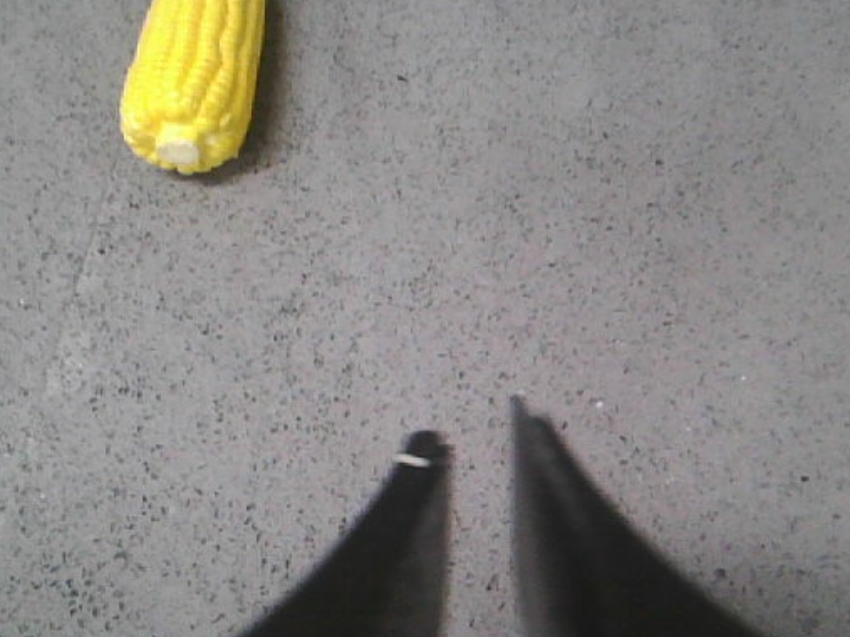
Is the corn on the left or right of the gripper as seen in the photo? I'm going with left.
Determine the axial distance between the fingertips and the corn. Still 0.232 metres.
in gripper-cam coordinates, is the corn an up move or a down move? Should be up.
